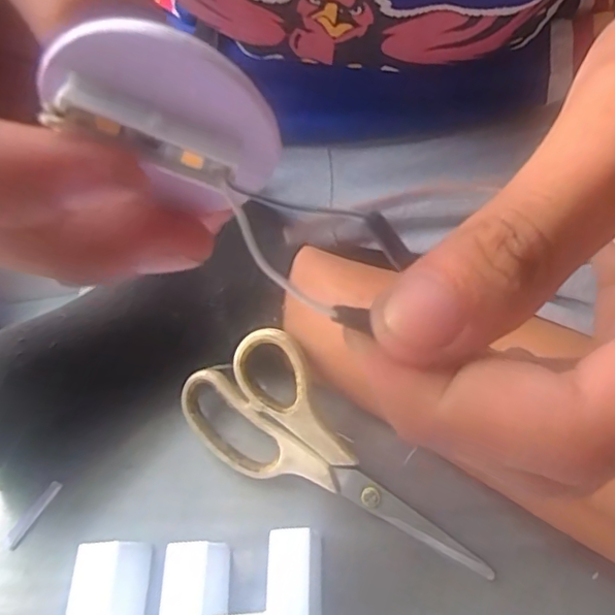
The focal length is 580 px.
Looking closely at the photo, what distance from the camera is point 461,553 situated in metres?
0.306

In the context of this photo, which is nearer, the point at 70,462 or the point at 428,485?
the point at 428,485

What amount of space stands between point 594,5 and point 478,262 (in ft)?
1.004

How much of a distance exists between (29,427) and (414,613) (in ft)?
0.729

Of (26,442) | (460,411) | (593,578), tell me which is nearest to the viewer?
(460,411)

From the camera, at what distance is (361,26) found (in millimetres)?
257

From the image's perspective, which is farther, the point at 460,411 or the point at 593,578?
the point at 593,578

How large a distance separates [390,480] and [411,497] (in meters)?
0.014

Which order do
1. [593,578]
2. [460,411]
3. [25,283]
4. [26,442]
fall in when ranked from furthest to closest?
[25,283] → [26,442] → [593,578] → [460,411]

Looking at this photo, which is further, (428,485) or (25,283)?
(25,283)

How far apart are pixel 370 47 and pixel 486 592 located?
28.0 cm

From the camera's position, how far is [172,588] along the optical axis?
0.957ft

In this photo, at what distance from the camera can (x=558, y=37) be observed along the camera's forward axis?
295 mm

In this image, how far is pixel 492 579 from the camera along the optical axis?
0.298 meters

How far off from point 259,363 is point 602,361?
263mm

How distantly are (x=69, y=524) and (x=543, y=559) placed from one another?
254mm

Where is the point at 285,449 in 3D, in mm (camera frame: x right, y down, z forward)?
(-9, 76, 329)

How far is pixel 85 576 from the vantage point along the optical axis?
30.2 centimetres

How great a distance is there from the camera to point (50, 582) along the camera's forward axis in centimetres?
34.7

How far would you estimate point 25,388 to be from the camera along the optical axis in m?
0.330

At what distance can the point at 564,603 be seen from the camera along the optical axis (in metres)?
0.291

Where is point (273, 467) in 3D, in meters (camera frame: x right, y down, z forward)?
(-0.015, 0.086, 0.334)

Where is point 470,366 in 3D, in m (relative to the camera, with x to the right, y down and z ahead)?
(0.026, 0.009, 0.089)
